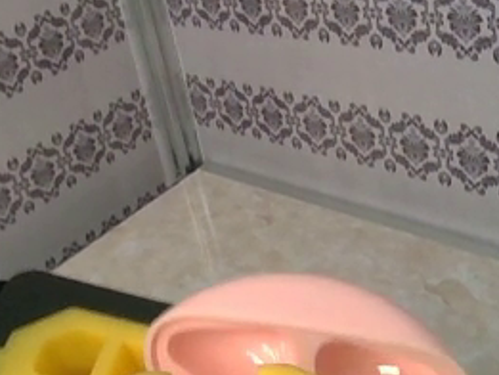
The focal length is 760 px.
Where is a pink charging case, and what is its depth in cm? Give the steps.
Position in the image: (316, 324)
Endpoints: (146, 337), (451, 358)
Size in pixels = √((451 − 146)² + (358 − 337)²) = 306 px
True size ≈ 4.3 cm
Depth = focal length × true size ÷ size in pixels = 760 × 4.3 ÷ 306 = 10.7 cm
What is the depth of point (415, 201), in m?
0.747
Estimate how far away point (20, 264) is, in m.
0.844
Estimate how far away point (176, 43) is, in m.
0.906
